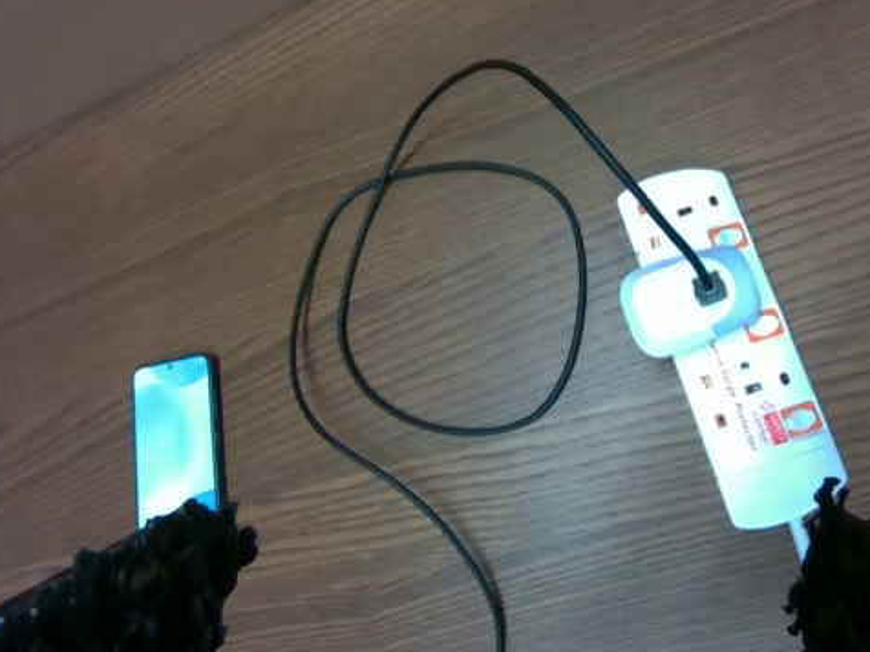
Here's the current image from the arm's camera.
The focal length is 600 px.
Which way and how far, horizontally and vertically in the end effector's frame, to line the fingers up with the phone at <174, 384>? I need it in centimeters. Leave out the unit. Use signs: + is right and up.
-26.8, -15.9
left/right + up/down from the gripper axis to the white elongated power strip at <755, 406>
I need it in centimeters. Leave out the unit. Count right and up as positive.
12.4, -10.5
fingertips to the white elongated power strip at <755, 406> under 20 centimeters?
no
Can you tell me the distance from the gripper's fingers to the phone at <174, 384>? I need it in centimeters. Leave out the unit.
44.3
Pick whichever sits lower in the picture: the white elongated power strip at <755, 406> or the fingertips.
the fingertips
